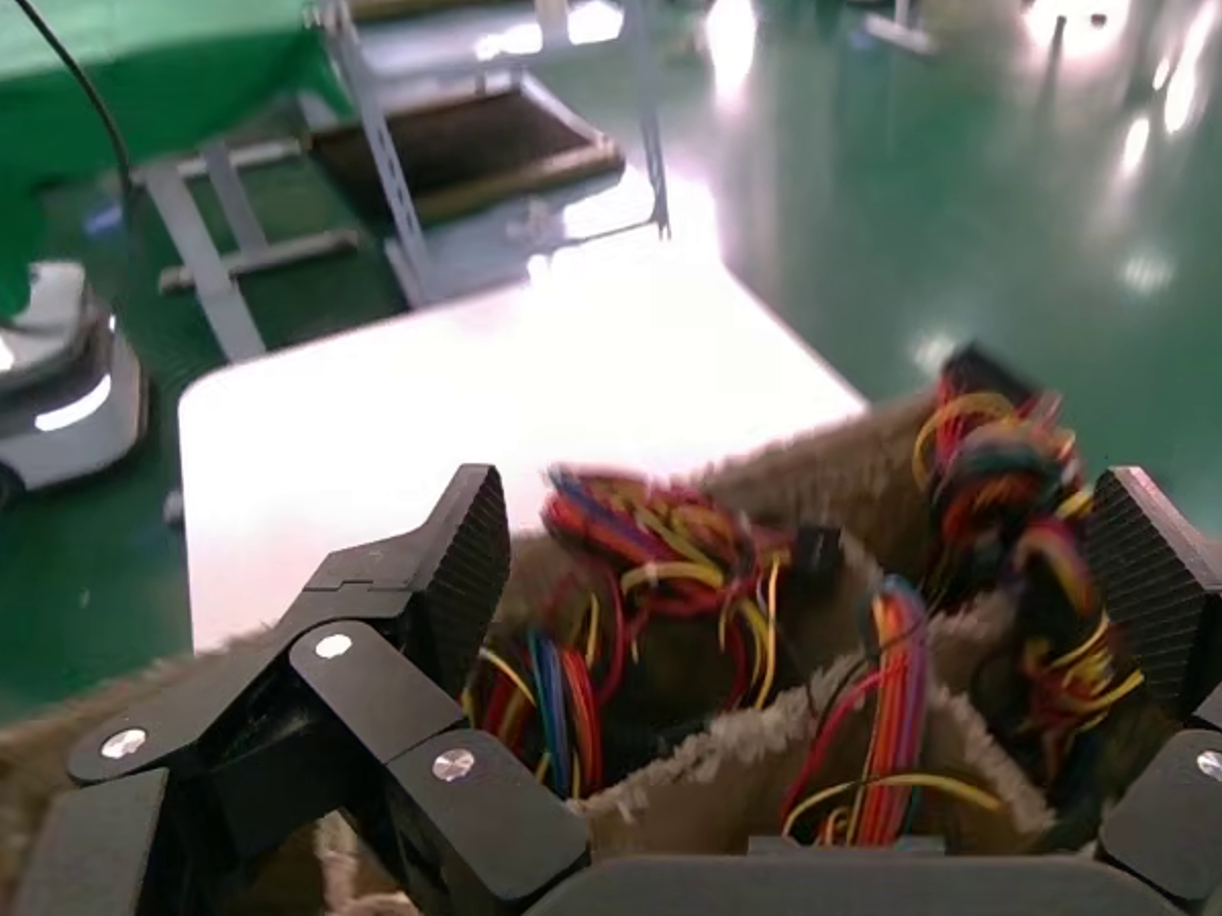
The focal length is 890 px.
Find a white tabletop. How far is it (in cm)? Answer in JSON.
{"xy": [482, 396], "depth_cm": 85.9}
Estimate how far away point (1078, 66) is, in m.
3.223
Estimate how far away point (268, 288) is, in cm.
228.4
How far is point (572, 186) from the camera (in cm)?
178.6
